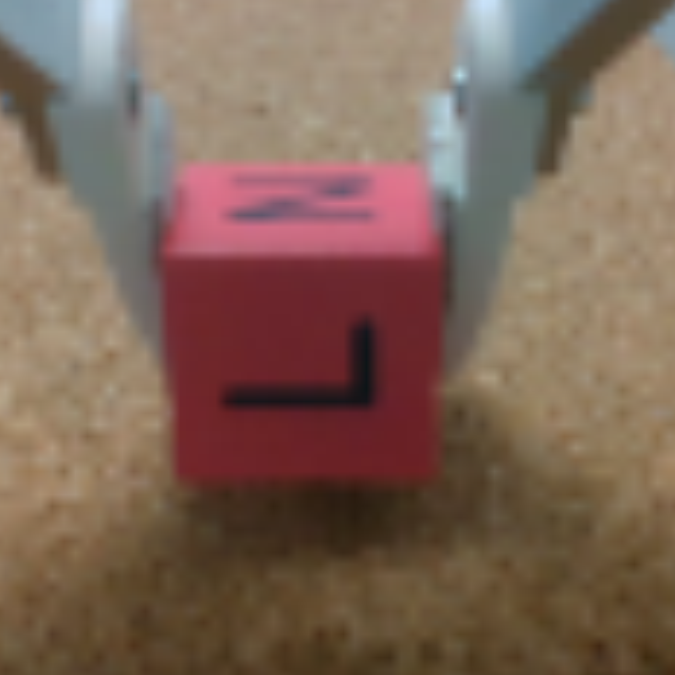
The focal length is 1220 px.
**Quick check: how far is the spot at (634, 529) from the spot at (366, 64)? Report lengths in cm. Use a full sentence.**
The spot at (634, 529) and the spot at (366, 64) sit about 20.2 centimeters from each other.

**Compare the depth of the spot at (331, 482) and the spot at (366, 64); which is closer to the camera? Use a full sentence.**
Between the spot at (331, 482) and the spot at (366, 64), the one that comes first in depth is the spot at (331, 482).

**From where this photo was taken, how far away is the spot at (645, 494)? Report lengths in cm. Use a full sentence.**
Looking through the camera, the spot at (645, 494) is about 17.5 centimeters away.

